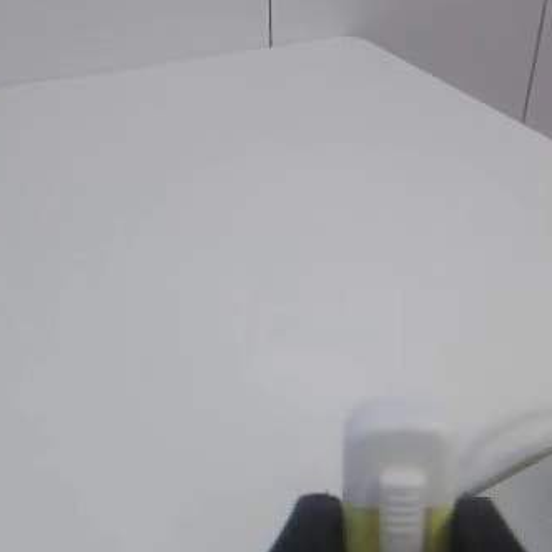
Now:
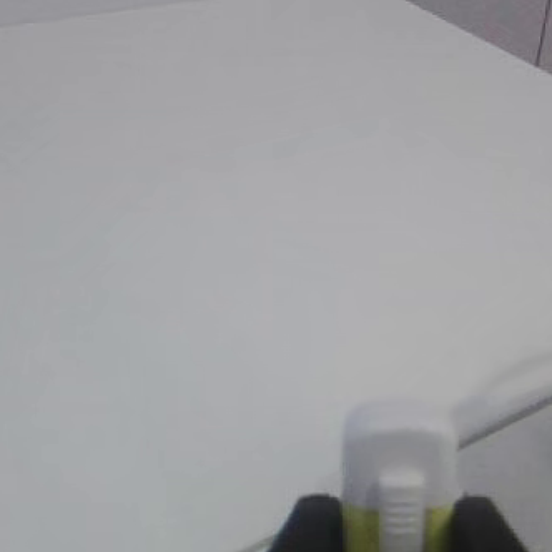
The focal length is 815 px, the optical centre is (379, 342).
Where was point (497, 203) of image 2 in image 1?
[484, 262]
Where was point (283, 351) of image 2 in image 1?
[279, 413]
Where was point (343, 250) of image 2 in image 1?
[336, 310]
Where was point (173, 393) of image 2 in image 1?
[174, 455]
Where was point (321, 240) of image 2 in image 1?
[315, 300]
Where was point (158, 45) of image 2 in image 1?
[158, 105]
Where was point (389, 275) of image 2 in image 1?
[381, 335]
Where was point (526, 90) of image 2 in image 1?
[512, 148]
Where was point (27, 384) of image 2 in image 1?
[34, 448]
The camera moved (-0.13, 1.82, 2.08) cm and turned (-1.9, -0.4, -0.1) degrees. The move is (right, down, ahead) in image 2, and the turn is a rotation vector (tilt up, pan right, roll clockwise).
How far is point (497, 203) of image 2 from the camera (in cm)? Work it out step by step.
Match in image 1: (484, 262)
Lens distortion: small
Corrected for the turn = (484, 262) rotated by (1.9, 0.4, 0.1) degrees = (490, 235)
Disparity in y = 235 - 203 = 32 px
Pixels from centre = 235 - 342 = -107 px
Depth = (focal length * move down - pixels from centre * move ahead) / disparity = (815 * 1.82 - (-107) * 2.08) / 32 = (1483.3 - (-222.56)) / 32 = 1705.86 / 32 = 53.3 cm
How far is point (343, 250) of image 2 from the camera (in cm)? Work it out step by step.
Match in image 1: (336, 310)
Lens distortion: small
Corrected for the turn = (336, 310) rotated by (1.9, 0.4, 0.1) degrees = (342, 283)
Disparity in y = 283 - 250 = 33 px
Pixels from centre = 283 - 342 = -59 px
Depth = (focal length * move down - pixels from centre * move ahead) / disparity = (815 * 1.82 - (-59) * 2.08) / 33 = (1483.3 - (-122.72)) / 33 = 1606.02 / 33 = 48.7 cm
